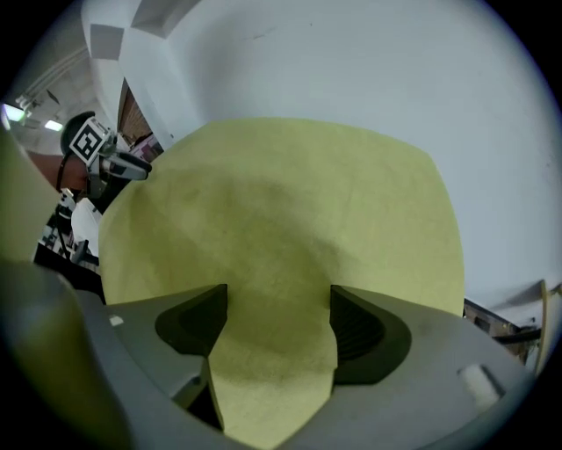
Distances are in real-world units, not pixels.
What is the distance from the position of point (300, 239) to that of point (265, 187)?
9.3 centimetres

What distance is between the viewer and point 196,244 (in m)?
0.147

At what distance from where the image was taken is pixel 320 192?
165 millimetres

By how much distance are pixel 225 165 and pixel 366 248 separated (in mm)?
264

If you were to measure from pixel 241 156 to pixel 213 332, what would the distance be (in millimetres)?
278

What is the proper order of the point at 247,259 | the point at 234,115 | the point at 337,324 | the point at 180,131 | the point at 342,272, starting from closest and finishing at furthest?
the point at 337,324 → the point at 342,272 → the point at 247,259 → the point at 234,115 → the point at 180,131

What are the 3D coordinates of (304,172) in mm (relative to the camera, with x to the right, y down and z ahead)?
(39, -75, 191)

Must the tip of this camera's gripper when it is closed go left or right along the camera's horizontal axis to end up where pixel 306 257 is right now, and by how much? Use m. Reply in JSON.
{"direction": "right", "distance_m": 0.033}

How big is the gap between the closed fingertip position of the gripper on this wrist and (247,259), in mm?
37

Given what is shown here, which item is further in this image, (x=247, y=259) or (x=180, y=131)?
(x=180, y=131)

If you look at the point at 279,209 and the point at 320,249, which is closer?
the point at 320,249

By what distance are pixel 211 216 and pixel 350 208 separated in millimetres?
179

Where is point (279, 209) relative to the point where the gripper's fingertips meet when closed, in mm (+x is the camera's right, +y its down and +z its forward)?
(8, -69, 51)

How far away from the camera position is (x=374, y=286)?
103 mm

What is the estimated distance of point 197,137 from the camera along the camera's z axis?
385 millimetres

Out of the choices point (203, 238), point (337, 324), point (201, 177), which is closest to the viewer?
point (337, 324)

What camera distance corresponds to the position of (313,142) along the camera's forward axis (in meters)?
0.244

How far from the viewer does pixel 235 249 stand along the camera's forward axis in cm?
13.7

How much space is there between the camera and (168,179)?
0.252 meters

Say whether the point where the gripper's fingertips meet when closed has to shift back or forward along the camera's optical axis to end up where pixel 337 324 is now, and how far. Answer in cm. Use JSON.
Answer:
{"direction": "back", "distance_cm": 4.4}

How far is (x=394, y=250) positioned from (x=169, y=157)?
57.3 centimetres

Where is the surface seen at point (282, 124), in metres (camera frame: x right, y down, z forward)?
(0.011, -0.285, 0.332)

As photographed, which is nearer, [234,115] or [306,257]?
[306,257]

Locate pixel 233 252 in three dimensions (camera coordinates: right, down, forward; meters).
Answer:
(-0.049, 0.032, 0.136)

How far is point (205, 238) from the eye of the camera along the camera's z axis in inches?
5.92

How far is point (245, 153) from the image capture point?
0.251 metres

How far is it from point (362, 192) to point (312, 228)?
0.090 meters
